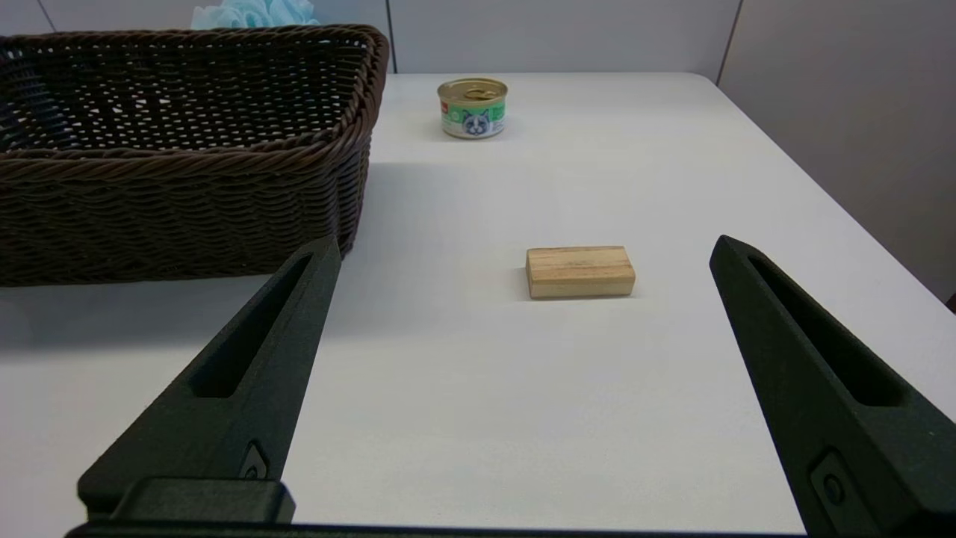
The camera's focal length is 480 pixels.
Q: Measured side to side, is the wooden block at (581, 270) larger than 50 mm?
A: No
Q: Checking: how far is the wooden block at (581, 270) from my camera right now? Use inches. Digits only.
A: 13.0
